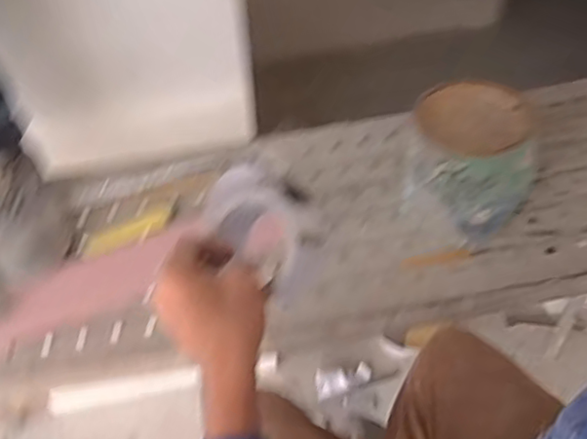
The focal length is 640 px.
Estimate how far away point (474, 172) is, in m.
0.88
